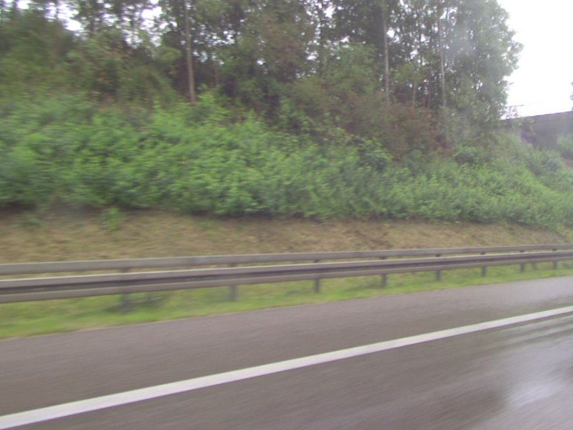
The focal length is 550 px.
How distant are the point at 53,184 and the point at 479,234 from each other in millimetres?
15226

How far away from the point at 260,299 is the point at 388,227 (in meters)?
9.11

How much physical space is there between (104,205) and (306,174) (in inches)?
274

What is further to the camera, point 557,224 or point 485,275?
point 557,224

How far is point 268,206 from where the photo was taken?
16.0m

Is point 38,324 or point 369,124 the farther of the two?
point 369,124

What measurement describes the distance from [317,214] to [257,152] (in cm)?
304

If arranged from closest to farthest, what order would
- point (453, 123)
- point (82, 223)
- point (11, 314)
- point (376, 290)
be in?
1. point (11, 314)
2. point (376, 290)
3. point (82, 223)
4. point (453, 123)

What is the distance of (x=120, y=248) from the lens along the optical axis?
12743 mm

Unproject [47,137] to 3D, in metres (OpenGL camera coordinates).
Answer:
(-5.58, 1.75, -13.52)

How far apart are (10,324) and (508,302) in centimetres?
836

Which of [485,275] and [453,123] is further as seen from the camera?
[453,123]

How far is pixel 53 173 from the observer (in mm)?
13248

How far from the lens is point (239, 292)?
12225mm

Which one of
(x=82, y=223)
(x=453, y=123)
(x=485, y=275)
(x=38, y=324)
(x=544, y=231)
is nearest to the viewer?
(x=38, y=324)

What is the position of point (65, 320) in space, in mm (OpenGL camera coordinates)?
(-3178, -1475, -8299)

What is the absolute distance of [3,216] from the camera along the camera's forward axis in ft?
40.8

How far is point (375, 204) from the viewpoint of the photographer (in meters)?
18.7

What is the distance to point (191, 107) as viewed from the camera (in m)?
19.5

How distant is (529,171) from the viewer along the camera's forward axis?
33.0m

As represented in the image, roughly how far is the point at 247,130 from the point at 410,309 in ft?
42.7

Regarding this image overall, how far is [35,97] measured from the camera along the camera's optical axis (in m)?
16.8

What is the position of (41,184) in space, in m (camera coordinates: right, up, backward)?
(-5.50, 0.67, -12.99)
